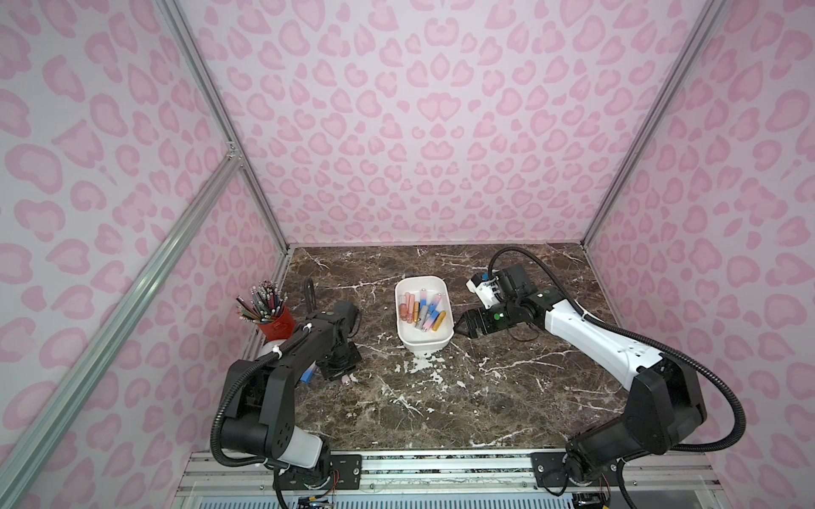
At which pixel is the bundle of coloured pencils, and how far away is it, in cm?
(267, 302), 88.6 cm
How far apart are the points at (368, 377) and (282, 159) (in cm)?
72.3
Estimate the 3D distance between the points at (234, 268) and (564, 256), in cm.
113.9
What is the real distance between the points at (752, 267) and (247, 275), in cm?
132.6
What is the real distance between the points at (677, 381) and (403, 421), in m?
0.60
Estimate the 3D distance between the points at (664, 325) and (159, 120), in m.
1.38
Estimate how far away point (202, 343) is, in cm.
83.7
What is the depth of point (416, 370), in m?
0.92
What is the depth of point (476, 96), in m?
0.88
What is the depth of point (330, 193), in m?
1.10
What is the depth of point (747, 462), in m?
0.68
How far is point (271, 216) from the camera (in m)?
1.14
